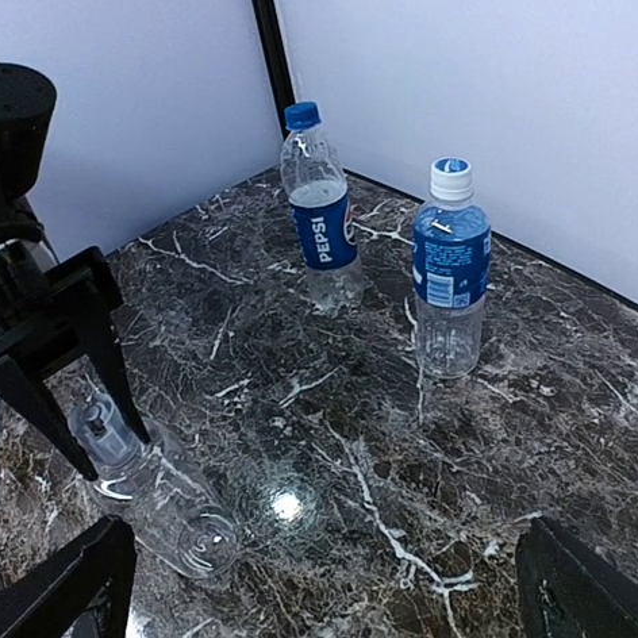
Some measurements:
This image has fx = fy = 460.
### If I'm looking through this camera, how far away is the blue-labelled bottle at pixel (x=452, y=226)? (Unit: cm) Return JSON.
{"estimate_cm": 32.8}

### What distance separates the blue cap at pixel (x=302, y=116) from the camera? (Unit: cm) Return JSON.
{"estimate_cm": 38.3}

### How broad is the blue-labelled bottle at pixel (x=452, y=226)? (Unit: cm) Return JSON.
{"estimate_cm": 5.9}

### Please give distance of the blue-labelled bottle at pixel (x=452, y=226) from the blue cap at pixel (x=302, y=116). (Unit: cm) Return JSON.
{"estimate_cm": 16.7}

